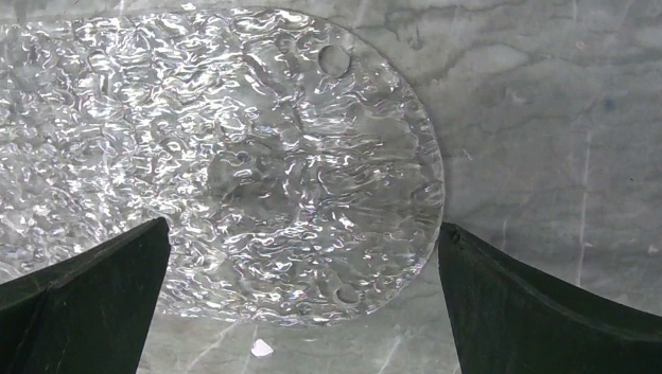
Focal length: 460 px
the depth at the spot at pixel [282, 156]?

15.4 cm.

What distance is the spot at pixel [515, 357] from the camera at?

Somewhere near 9.2 cm.

Assess if the spot at pixel [499, 366] is at a larger distance from the camera than the spot at pixel [414, 350]. Write 1 for yes and 0 for no.

0

From this vantage point, how far off is the spot at pixel [483, 122]?

The spot at pixel [483, 122] sits about 13.6 cm away.

how far away is the spot at pixel [207, 282] from the camera in this shot

I'd estimate 18.4 cm.

